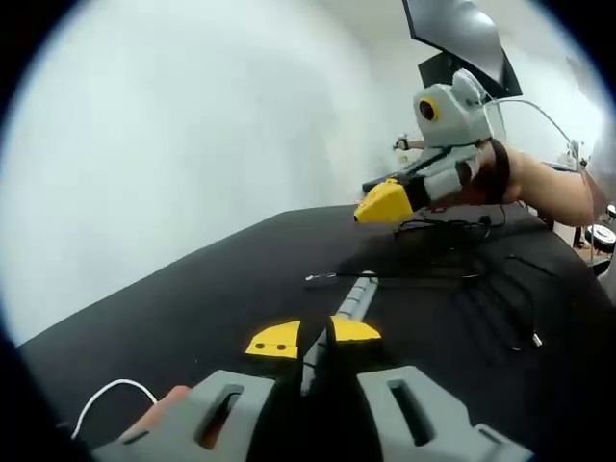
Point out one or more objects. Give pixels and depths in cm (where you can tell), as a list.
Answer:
- black cloth-covered bench (221, 290): 22.1 cm
- flat grey ribbon cable (353, 300)

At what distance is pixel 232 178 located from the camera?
0.526 meters

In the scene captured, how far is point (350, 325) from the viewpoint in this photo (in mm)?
96

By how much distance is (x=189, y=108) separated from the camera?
0.386m

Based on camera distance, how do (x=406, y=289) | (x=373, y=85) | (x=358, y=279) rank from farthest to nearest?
(x=373, y=85), (x=358, y=279), (x=406, y=289)

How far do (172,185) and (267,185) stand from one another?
310mm

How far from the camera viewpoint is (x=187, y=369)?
0.101 m

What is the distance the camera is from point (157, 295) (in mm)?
226

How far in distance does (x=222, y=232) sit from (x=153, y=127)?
336 mm

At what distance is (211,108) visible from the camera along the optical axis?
44.1cm

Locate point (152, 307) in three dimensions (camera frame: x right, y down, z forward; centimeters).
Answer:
(-20.9, 10.0, 19.2)

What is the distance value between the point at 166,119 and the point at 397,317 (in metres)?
0.573

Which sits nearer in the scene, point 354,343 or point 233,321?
point 354,343

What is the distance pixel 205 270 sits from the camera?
29.5 centimetres

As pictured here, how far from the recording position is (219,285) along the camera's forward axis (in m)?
0.234

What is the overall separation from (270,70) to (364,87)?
3.828 ft

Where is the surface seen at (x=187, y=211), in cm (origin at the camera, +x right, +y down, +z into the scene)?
(-29.9, -4.9, 42.0)

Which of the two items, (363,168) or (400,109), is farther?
(400,109)
